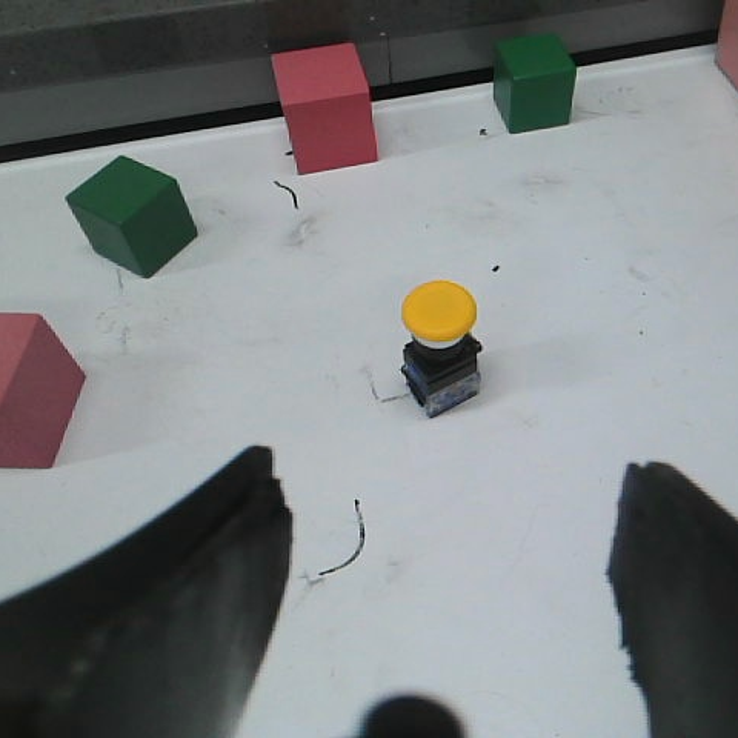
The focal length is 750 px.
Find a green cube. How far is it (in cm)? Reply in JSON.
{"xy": [131, 208], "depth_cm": 45.6}
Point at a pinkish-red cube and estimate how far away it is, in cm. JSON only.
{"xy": [28, 380], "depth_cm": 38.5}
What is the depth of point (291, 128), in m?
0.51
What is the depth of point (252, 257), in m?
0.50
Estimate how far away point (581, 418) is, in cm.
42.2
